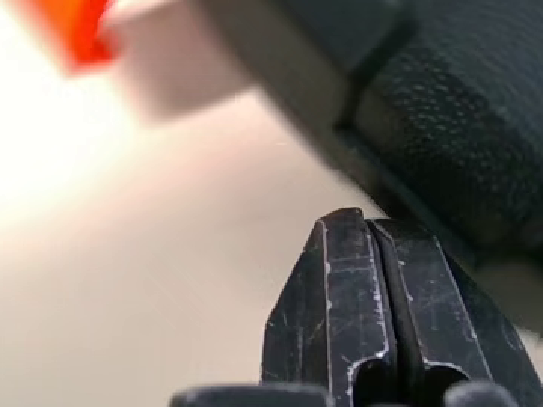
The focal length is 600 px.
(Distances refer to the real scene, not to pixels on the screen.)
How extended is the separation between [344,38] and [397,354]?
41mm

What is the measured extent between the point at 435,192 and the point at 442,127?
0.010 meters

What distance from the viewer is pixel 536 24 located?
0.075 meters

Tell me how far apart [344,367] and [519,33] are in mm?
48

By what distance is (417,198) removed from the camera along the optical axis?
0.085 meters

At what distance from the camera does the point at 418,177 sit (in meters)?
0.082

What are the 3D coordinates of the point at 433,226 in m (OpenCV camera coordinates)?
(0.023, 0.003, 0.084)

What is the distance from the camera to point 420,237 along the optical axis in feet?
0.263

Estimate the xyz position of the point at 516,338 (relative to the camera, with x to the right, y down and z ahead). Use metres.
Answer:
(0.028, 0.015, 0.066)

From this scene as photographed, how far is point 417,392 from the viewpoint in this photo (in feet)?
0.204

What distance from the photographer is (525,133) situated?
0.233 feet

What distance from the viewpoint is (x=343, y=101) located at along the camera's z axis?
0.276ft

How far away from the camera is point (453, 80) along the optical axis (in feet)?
0.240

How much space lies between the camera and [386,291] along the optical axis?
0.240 ft

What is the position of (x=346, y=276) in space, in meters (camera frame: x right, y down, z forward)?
(0.009, 0.009, 0.072)
